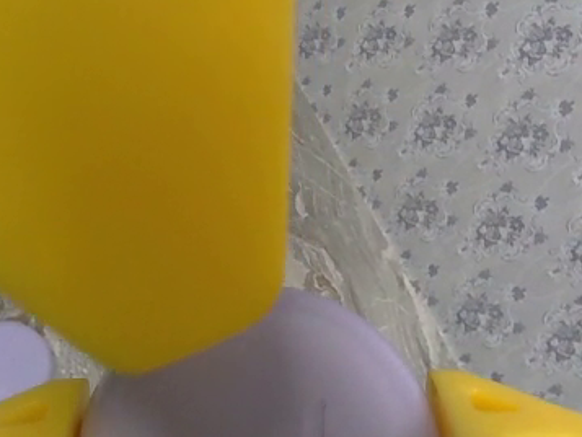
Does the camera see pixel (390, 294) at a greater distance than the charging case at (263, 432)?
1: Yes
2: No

1

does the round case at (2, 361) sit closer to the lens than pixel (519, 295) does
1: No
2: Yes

2

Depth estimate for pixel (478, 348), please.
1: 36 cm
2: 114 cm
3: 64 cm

3

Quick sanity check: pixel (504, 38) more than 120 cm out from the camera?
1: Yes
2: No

2

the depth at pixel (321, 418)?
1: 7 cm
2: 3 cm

1

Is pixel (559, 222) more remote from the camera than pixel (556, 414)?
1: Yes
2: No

1

